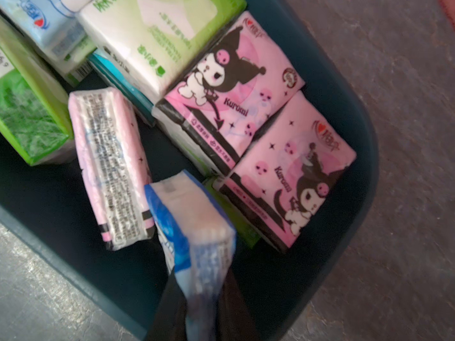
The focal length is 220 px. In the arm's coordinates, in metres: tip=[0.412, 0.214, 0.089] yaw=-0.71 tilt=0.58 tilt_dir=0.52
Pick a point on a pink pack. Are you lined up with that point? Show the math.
Pink pack: at (110, 166)
Going straight down, the gripper lands at: (201, 277)
Error right in the picture ≈ -0.043 m
Error up in the picture ≈ 0.046 m
Picture right, in the arm's axes = (cos(yaw), sin(yaw)) = (cos(-0.71), sin(-0.71)) = (0.758, -0.652)
Picture up, in the arm's axes = (-sin(yaw), cos(yaw)) = (0.652, 0.758)
Move = error right × picture right + error up × picture up = -0.043 × (0.758, -0.652) + 0.046 × (0.652, 0.758) = (-0.003, 0.063) m
New position = tip + move = (0.412, 0.214) + (-0.003, 0.063) = (0.409, 0.277) m
Length of the move = √((-0.003)² + 0.063²) = 0.063 m
Lined up (within 0.02 m)? 0.063 ≥ 0.02, so no
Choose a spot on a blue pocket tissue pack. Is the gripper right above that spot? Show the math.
Blue pocket tissue pack: at (189, 232)
Going straight down, the gripper lands at: (201, 277)
Error right in the picture ≈ -0.010 m
Error up in the picture ≈ 0.024 m
Picture right, in the arm's axes = (cos(yaw), sin(yaw)) = (cos(-0.71), sin(-0.71)) = (0.758, -0.652)
Picture up, in the arm's axes = (-sin(yaw), cos(yaw)) = (0.652, 0.758)
Move = error right × picture right + error up × picture up = -0.010 × (0.758, -0.652) + 0.024 × (0.652, 0.758) = (0.008, 0.025) m
New position = tip + move = (0.412, 0.214) + (0.008, 0.025) = (0.420, 0.239) m
Length of the move = √(0.008² + 0.025²) = 0.026 m
Lined up (within 0.02 m)? 0.026 ≥ 0.02, so no
